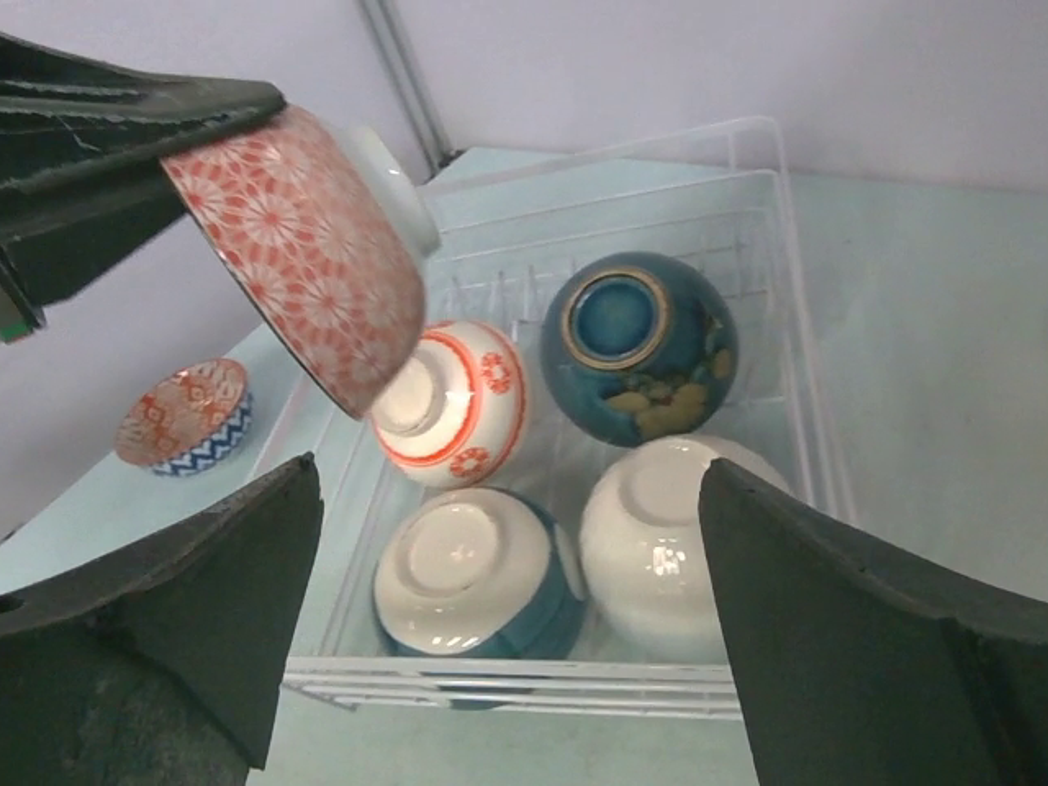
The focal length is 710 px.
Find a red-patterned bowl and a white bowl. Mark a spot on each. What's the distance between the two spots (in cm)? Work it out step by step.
Red-patterned bowl: pixel (174, 442), depth ~ 58.8 cm
White bowl: pixel (641, 528), depth ~ 32.7 cm
Difference across the image ~ 34.4 cm
Depth difference = 58.8 - 32.7 = 26.1 cm
Distance = sqrt(difference across the image**2 + depth difference**2) = sqrt(34.4**2 + 26.1**2) = 43.2 cm
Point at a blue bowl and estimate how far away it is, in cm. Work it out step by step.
Location: (641, 339)
Opposite edges: (542, 372), (732, 321)
Size in pixels = sqrt((732 - 542)**2 + (372 - 321)**2) = 197 px
Physical size ~ 11.5 cm
Distance from the camera = focal length * physical size / size in pixels = 710 * 11.5 / 197 = 41.4 cm
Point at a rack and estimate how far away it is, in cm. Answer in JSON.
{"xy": [680, 195], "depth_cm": 67.2}
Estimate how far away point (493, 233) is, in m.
0.730
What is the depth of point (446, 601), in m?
0.340
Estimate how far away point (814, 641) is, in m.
0.093
